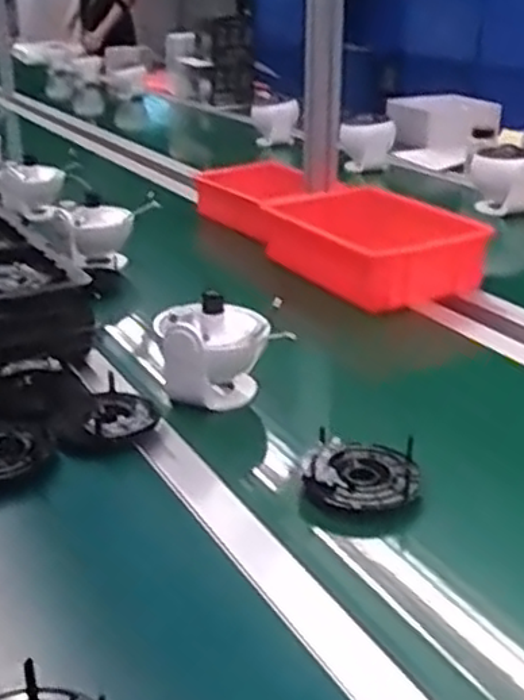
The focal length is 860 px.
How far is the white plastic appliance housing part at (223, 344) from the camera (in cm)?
88.6
